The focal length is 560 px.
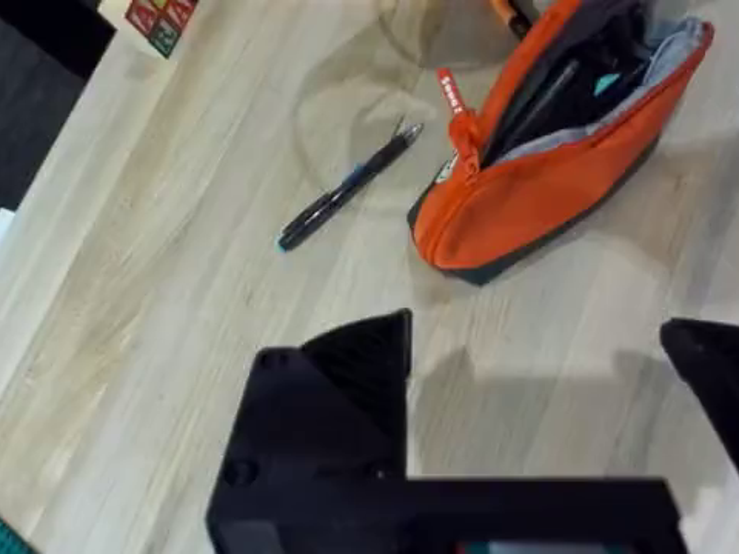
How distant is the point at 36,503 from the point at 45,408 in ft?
0.237

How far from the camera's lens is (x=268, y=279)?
445mm

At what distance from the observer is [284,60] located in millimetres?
497

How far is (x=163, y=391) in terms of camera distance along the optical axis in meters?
0.445

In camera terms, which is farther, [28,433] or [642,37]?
[28,433]

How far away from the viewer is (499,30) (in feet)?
1.457

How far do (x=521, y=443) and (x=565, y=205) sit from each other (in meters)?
0.157

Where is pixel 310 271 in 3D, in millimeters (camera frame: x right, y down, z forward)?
(-45, -4, 436)

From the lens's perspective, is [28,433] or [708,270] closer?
[708,270]

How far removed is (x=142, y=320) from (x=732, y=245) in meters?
0.441

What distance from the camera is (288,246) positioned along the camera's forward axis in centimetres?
44.1

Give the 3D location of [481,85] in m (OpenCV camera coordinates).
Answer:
(0.088, -0.150, 0.436)

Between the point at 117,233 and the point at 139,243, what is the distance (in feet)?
0.084

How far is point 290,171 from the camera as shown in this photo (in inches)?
18.33

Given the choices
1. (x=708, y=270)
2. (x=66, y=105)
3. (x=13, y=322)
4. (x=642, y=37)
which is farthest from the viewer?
(x=66, y=105)

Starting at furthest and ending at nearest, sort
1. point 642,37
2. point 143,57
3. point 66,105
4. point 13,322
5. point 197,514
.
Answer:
point 66,105 → point 143,57 → point 13,322 → point 197,514 → point 642,37

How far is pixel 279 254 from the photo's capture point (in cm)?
44.8

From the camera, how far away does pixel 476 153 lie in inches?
12.54

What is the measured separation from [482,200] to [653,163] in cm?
15.1

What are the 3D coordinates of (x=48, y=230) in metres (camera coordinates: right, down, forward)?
(-0.284, -0.042, 0.523)

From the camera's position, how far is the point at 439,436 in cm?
37.5

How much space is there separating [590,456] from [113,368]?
36.6 cm

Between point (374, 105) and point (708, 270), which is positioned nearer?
point (708, 270)
